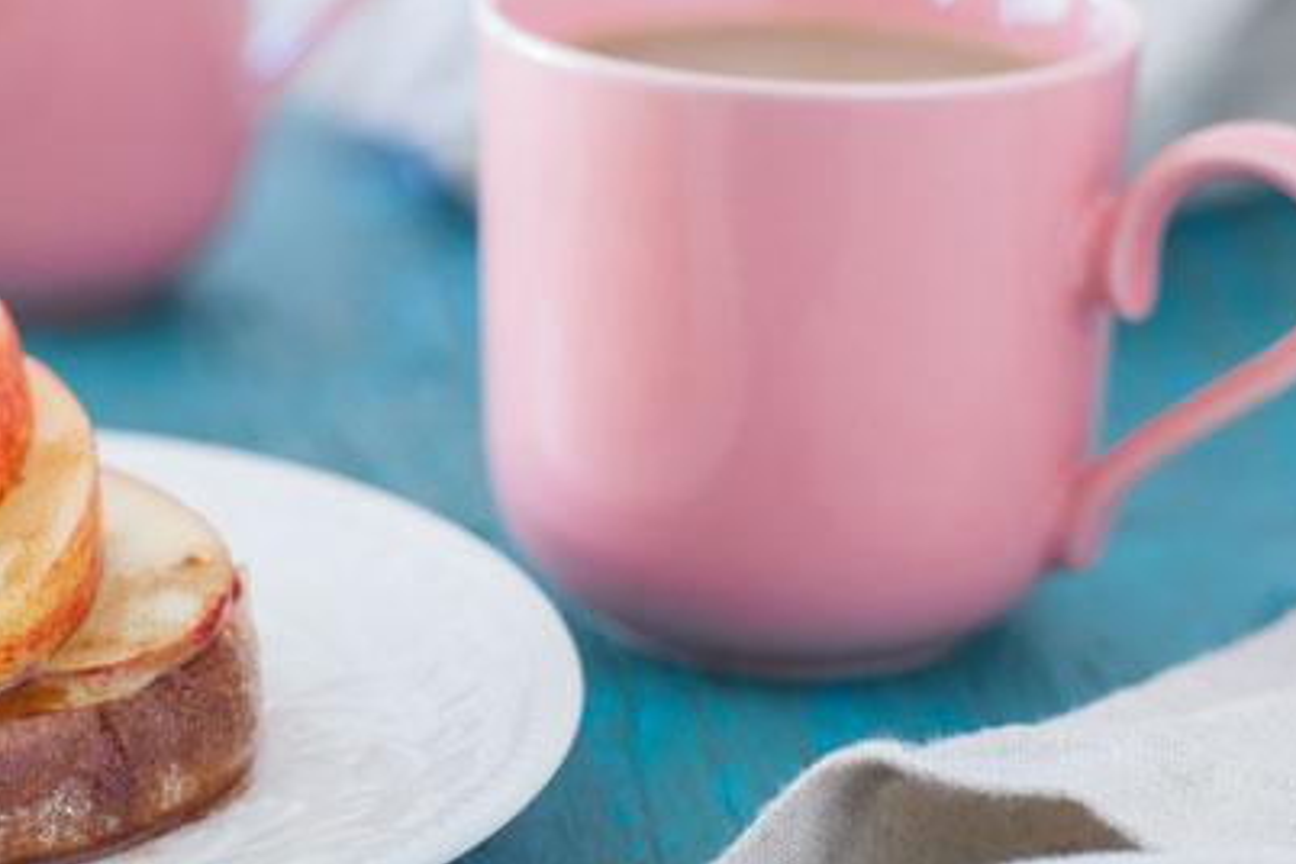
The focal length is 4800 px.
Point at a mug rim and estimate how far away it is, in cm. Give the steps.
Pixel: (810, 88)
Opposite edges: (475, 11), (1139, 30)
Size in pixels = sqrt((1139 - 475)^2 + (30 - 11)^2) = 664 px
Physical size: about 8.3 cm
Depth = focal length * physical size / size in pixels = 4800 * 8.3 / 664 = 60.0 cm
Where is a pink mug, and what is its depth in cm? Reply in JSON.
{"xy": [839, 291], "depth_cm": 58.8}
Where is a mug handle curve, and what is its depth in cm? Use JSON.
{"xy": [1268, 365], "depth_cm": 59.1}
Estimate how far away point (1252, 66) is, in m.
0.803
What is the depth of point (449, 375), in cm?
73.6
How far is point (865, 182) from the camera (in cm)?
58.2
